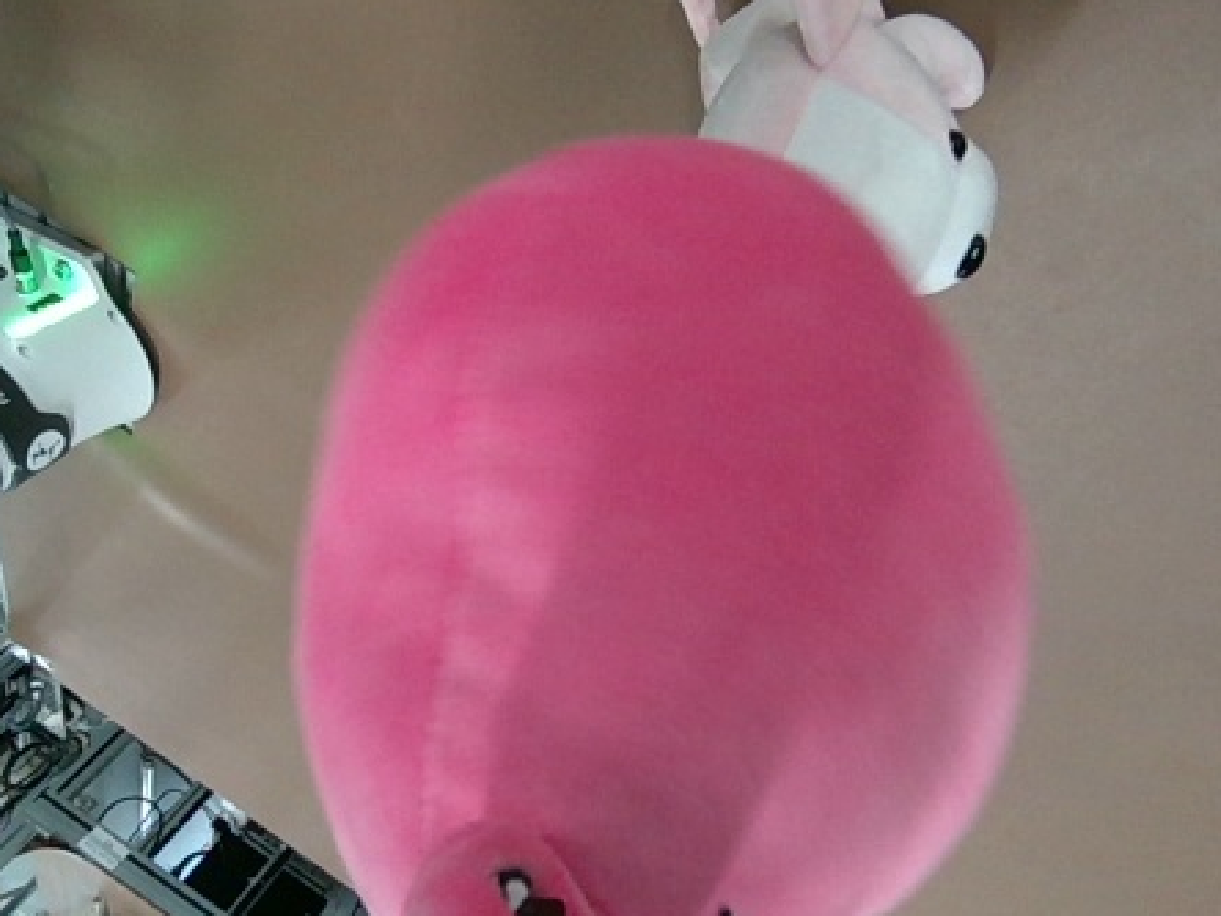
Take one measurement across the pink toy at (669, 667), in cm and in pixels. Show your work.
Actual size ≈ 12.5 cm
Edges: (309, 745), (1027, 590)
Apparent size = sqrt((1027 - 309)^2 + (745 - 590)^2) = 735 px
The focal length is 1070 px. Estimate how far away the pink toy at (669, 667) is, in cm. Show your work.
Distance = focal length * actual size / apparent size = 1070 * 12.5 / 735 = 18.2 cm
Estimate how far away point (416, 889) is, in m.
0.146
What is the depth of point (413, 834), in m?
0.165
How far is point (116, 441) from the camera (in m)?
0.990
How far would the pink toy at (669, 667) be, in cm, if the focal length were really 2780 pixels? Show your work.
Distance = focal length * actual size / apparent size = 2780 * 12.5 / 735 = 47.3 cm
